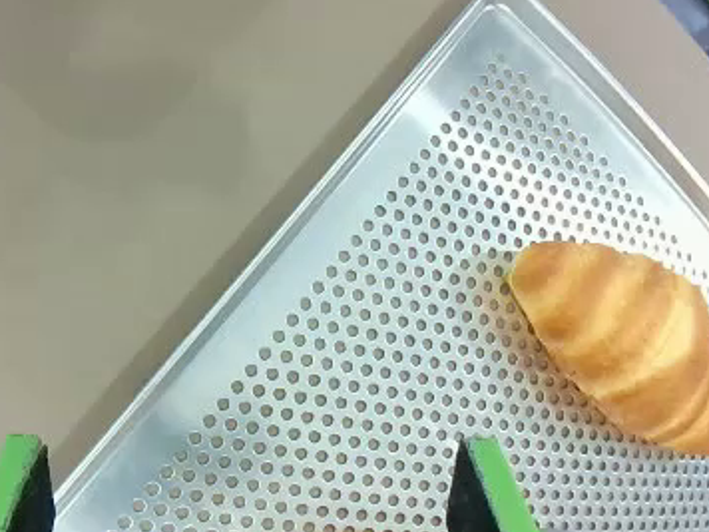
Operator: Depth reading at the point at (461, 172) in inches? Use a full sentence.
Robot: The distance from the camera to the point at (461, 172) is 11.8 inches.
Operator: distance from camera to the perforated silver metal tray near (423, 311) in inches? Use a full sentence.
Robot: The range from the camera to the perforated silver metal tray near (423, 311) is 11.3 inches.
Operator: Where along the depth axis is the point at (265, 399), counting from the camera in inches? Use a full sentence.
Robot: The estimated depth of the point at (265, 399) from the camera is 10.4 inches.
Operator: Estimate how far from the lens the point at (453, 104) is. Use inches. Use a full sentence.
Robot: In camera coordinates, the point at (453, 104) has a depth of 11.9 inches.
